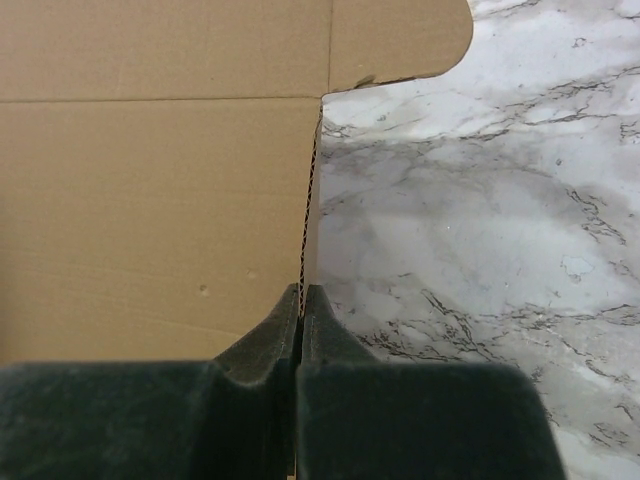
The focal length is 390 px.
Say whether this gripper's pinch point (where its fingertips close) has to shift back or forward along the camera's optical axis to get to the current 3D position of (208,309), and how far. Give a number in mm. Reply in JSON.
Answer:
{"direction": "forward", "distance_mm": 30}

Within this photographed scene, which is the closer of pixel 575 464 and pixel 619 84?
pixel 575 464

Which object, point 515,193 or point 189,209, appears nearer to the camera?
point 189,209

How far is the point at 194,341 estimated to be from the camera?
0.603 ft

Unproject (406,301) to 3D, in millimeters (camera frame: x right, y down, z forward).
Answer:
(54, 38, 252)

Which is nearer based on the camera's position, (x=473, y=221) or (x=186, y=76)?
(x=186, y=76)

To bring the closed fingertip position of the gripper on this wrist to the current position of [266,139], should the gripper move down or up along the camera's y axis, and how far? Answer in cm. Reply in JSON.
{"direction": "up", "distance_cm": 6.2}

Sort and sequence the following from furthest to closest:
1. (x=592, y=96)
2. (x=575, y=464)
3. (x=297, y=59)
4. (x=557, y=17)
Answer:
(x=557, y=17)
(x=592, y=96)
(x=575, y=464)
(x=297, y=59)

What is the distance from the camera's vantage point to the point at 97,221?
7.46 inches

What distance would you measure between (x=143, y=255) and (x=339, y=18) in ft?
0.435

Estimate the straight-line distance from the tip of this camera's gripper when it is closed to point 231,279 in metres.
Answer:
0.043

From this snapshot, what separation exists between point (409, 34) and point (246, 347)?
0.116 metres

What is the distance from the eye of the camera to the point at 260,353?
0.273ft

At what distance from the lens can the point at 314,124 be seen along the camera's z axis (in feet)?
0.508

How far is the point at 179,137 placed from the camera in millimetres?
170

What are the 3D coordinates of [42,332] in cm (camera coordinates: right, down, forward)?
(-15.7, 5.0, 21.6)

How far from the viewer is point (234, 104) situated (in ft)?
0.528

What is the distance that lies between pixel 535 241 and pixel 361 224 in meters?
0.111

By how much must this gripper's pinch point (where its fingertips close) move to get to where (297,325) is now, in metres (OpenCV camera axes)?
(-0.001, 0.002, -0.047)

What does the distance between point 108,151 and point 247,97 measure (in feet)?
0.245

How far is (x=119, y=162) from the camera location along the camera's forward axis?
18.0cm

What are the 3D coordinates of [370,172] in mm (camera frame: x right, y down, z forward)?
(35, -52, 289)

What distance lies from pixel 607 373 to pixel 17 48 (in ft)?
1.104

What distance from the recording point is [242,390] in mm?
42

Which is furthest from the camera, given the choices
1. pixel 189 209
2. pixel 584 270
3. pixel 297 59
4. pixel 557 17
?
pixel 557 17

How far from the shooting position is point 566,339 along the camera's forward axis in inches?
8.27

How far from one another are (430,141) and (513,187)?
2.57 inches
